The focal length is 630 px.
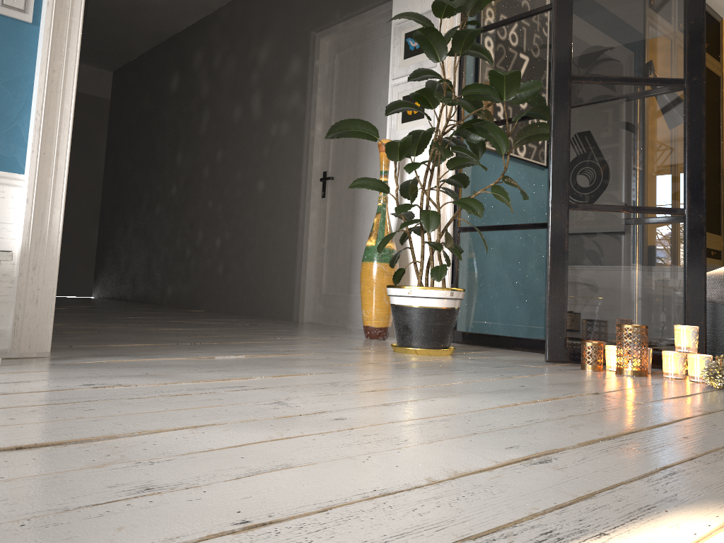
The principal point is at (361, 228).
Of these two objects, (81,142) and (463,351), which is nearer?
(463,351)

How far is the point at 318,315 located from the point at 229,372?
9.55 ft

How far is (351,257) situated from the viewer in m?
4.57

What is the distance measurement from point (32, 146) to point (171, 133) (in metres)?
4.83

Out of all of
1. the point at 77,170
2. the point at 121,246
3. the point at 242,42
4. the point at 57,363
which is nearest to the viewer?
the point at 57,363

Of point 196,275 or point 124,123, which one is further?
point 124,123

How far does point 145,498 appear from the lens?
2.48 ft

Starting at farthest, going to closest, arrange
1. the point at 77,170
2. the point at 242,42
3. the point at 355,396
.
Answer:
the point at 77,170 → the point at 242,42 → the point at 355,396

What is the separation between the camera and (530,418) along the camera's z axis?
54.8 inches

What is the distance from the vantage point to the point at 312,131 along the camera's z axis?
4945 mm

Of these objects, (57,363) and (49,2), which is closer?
(57,363)

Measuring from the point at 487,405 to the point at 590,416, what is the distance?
0.78 feet

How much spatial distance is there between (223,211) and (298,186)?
1.15 m

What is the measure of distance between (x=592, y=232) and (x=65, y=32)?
7.11ft

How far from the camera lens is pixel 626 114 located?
2.66 metres

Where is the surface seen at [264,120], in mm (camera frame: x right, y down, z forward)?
(-839, -934, 5399)

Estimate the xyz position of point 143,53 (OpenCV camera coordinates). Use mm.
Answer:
(-2663, -2135, 7614)

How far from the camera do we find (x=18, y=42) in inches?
84.3

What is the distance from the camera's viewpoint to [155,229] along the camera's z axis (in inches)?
269

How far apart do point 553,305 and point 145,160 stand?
19.1ft

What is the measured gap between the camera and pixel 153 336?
2.95 m

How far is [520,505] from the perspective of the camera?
808mm

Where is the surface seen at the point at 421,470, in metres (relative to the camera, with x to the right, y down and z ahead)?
(0.09, 0.36, 0.94)
